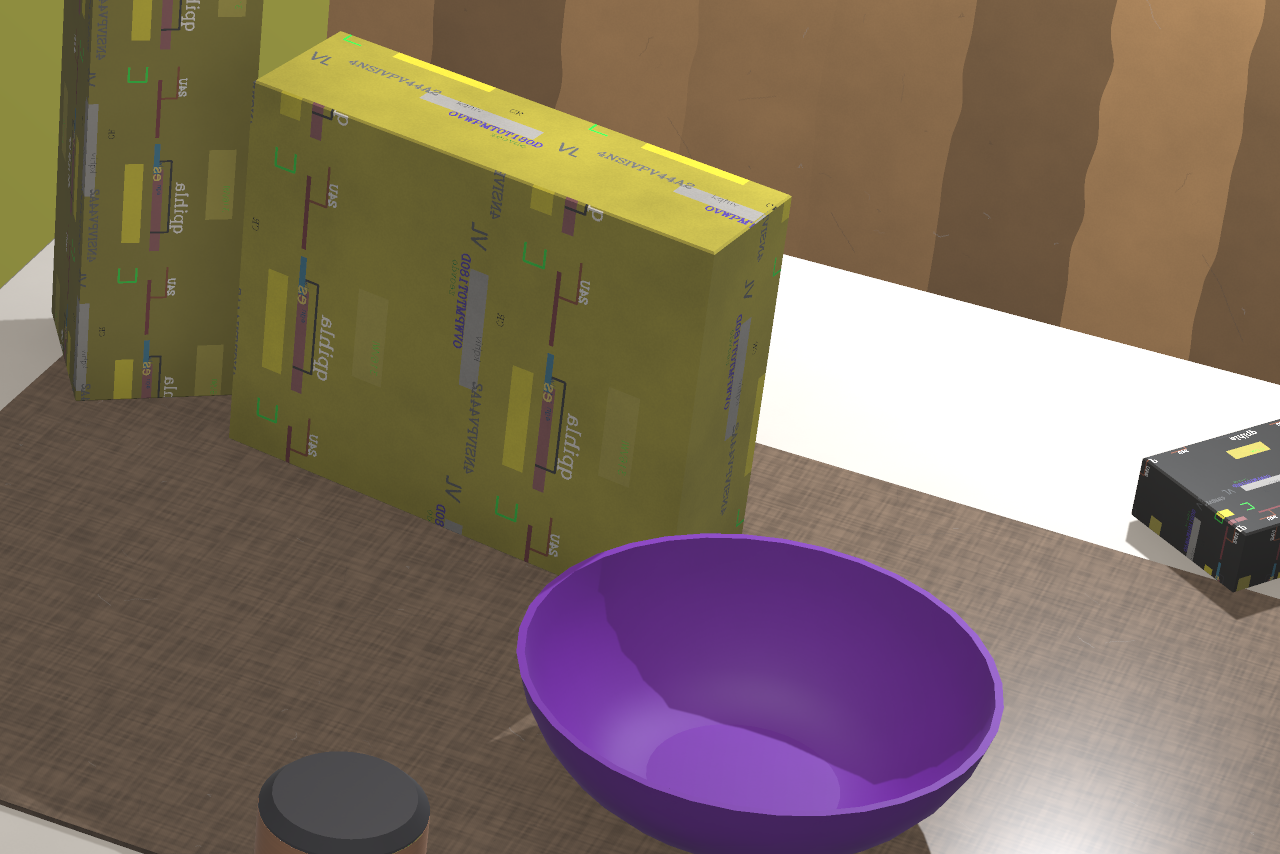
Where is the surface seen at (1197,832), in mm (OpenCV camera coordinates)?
(208, 151, 1484)

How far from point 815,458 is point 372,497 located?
0.197 m

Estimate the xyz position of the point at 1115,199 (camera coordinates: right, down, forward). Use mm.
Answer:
(236, -113, 1982)

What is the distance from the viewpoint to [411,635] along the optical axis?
1.538 m

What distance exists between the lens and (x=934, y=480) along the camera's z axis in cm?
168.4

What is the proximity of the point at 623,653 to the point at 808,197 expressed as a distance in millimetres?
580

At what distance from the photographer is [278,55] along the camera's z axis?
2643 mm

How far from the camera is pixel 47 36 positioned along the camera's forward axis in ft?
8.849

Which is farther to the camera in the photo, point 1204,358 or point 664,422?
point 1204,358

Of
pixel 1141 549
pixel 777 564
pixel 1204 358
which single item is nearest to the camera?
pixel 777 564

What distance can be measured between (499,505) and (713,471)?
9.0 centimetres

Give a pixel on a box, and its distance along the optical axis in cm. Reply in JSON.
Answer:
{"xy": [498, 309], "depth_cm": 154.4}

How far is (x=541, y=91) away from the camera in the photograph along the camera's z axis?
81.21 inches

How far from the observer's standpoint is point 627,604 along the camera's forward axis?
1.508 m

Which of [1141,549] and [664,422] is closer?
[664,422]

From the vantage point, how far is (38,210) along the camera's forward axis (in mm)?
2767

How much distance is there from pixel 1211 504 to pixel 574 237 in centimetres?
30.3

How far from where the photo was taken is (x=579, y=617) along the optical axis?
1.491m
